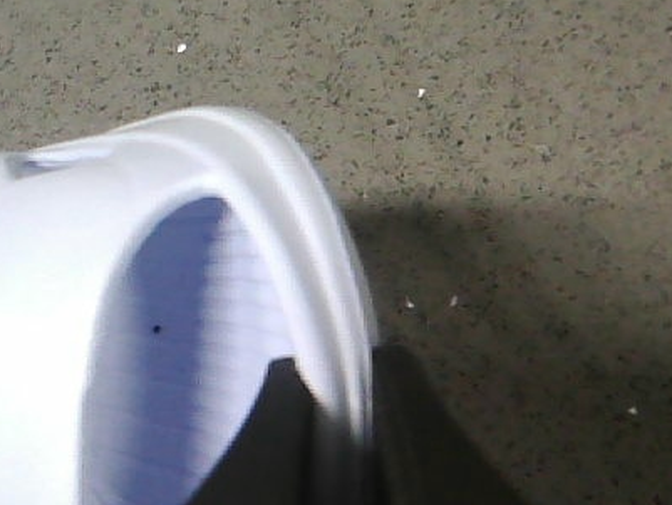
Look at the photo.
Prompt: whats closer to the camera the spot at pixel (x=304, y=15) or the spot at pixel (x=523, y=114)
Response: The spot at pixel (x=523, y=114)

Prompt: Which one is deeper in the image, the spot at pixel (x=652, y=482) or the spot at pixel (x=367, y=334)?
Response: The spot at pixel (x=652, y=482)

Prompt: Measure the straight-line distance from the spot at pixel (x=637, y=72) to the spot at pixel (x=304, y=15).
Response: 149 millimetres

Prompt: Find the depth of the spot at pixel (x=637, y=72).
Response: 284 millimetres

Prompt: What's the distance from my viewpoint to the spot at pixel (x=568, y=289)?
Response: 265 millimetres

